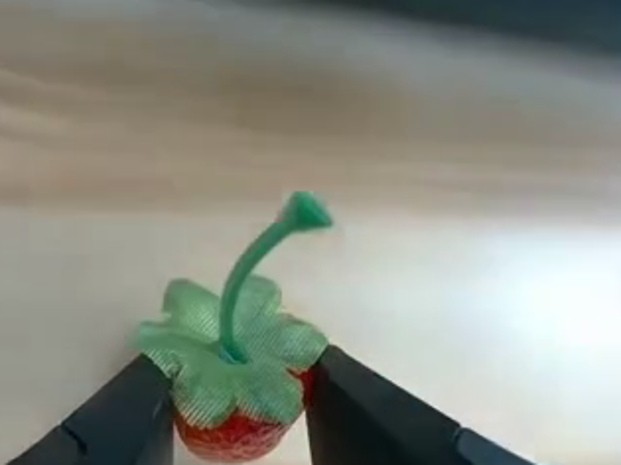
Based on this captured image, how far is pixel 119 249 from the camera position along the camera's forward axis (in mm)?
101

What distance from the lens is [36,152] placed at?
93 millimetres

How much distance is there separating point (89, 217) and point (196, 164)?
0.064ft

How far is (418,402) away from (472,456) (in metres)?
0.015

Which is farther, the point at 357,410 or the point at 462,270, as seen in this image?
the point at 462,270

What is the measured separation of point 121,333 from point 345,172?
4.8 centimetres

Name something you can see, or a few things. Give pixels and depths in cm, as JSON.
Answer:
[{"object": "small red strawberry", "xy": [235, 406], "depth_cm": 10.0}]

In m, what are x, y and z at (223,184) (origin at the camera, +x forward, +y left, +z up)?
(0.107, 0.015, 0.008)

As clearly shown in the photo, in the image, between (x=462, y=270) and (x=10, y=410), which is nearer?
(x=10, y=410)

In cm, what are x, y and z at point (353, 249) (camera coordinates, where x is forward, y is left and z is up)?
(11.9, -0.7, -0.3)

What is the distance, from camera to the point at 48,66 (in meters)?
0.091

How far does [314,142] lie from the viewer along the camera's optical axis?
112 mm

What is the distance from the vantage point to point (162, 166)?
102mm

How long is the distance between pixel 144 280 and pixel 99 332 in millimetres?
12

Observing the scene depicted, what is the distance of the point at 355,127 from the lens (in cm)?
11.5

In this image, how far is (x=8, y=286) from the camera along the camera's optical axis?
0.311ft

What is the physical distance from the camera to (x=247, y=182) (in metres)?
0.108
